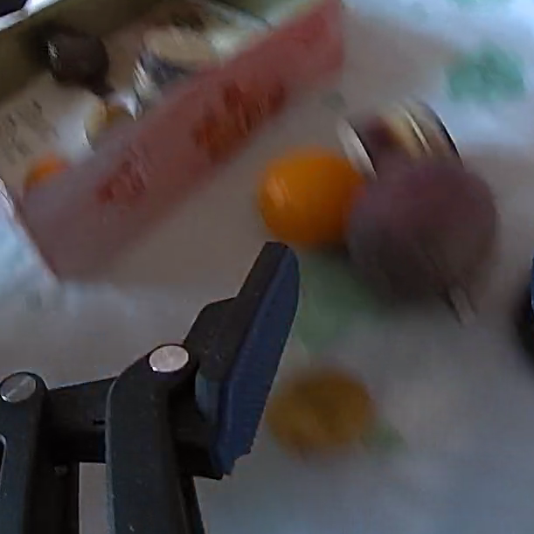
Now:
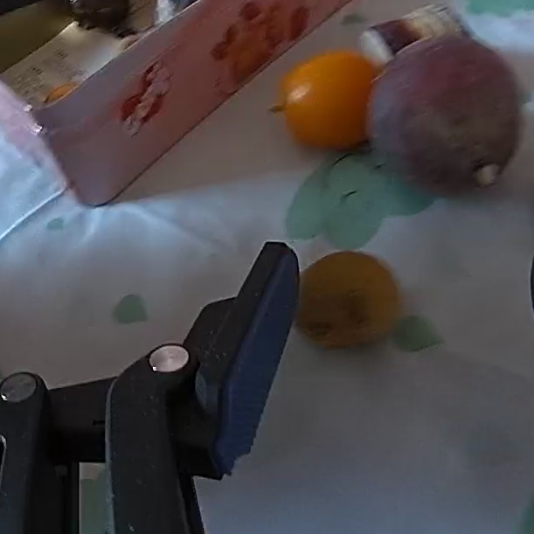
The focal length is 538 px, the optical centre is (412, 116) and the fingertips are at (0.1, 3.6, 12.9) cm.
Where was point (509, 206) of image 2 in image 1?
[479, 326]
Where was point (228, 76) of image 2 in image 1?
[206, 158]
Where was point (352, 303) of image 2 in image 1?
[327, 412]
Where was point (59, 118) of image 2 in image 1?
[36, 191]
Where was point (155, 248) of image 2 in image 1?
[133, 335]
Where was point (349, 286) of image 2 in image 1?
[324, 394]
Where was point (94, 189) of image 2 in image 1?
[69, 260]
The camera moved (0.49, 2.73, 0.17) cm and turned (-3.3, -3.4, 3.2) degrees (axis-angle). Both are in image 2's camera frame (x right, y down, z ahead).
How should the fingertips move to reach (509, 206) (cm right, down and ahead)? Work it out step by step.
In image 1: (479, 326)
Lens distortion: too large to triangulate
Depth: about 17.6 cm
Right of the camera = (x - centre x) * depth / focal length = (509 - 412) * 17.6 / 538 = 3.2 cm
Down from the camera = (y - centre y) * depth / focal length = (206 - 116) * 17.6 / 538 = 2.9 cm
Offset = (right, down, depth) - fingertips = (3.2, 2.9, 17.6) - (0.1, 3.6, 12.9) = (3.1, -0.7, 4.7) cm
Is that point where the fingertips would close? no
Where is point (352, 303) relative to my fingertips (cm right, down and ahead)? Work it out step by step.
In image 1: (327, 412)
Lens distortion: too large to triangulate
Depth: about 13.3 cm
Right of the camera: about -1.5 cm
Down from the camera: about 4.9 cm
Offset = (right, down, depth) - fingertips = (-1.5, 4.9, 13.3) - (0.1, 3.6, 12.9) = (-1.6, 1.3, 0.4) cm
Is that point where the fingertips would close? maybe
